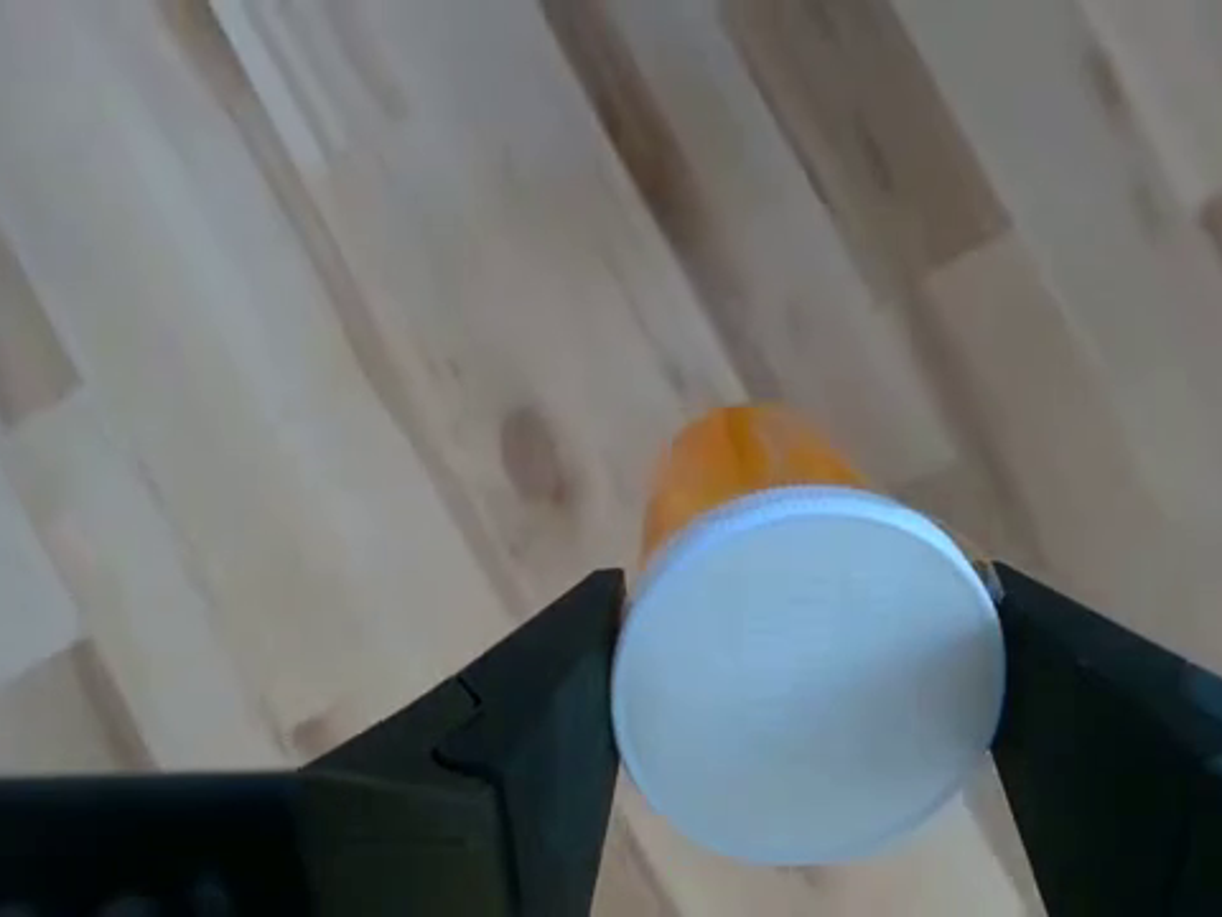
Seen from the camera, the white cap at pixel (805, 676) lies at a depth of 3.5 in.
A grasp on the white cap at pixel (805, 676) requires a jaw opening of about 1.7 in.
